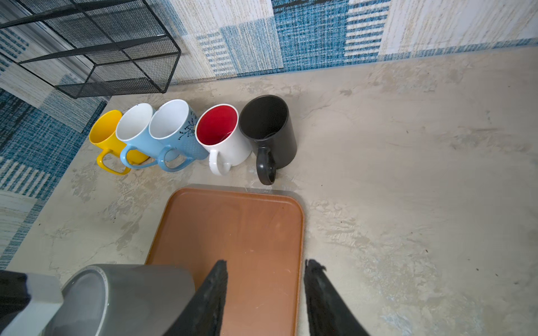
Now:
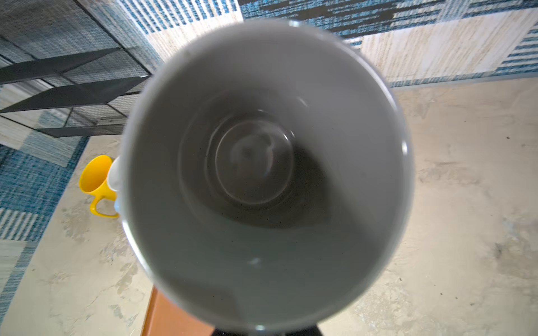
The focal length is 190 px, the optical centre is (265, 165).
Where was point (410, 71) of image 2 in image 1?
[444, 36]
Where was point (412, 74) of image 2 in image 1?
[446, 40]
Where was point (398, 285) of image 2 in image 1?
[424, 257]
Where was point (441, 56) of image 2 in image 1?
[482, 16]
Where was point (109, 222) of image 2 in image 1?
[115, 182]
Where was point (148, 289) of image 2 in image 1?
[147, 247]
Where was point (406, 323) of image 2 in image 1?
[432, 300]
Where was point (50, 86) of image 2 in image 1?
[70, 47]
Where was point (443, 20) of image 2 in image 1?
out of view
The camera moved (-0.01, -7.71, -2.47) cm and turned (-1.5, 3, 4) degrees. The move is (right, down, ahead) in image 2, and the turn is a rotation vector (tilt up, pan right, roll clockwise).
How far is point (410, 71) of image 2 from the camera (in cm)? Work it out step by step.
Match in image 1: (444, 36)
Lens distortion: small, but non-square pixels can throw off triangulation
Estimated depth ≈ 39.4 cm
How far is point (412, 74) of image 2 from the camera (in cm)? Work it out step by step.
Match in image 1: (446, 40)
Lens distortion: small, but non-square pixels can throw off triangulation
Estimated depth ≈ 40.0 cm
